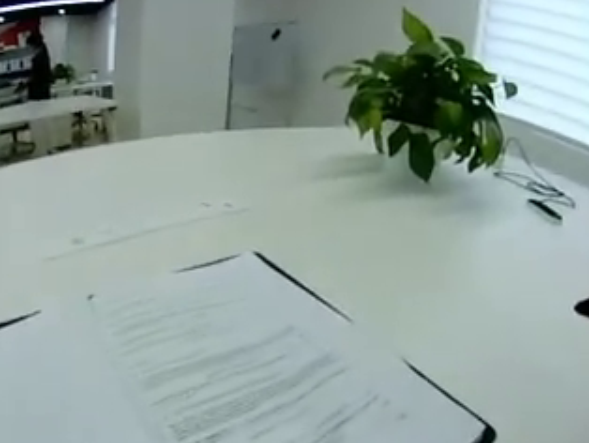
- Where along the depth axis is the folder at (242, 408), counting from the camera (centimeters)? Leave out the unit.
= 22.9
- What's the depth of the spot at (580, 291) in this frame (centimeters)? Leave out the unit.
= 46.3
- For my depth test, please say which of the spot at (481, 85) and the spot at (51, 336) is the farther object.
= spot at (481, 85)
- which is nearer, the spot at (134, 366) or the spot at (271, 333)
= spot at (134, 366)
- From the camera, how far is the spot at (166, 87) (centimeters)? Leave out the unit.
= 260.8
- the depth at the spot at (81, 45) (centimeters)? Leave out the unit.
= 576.9
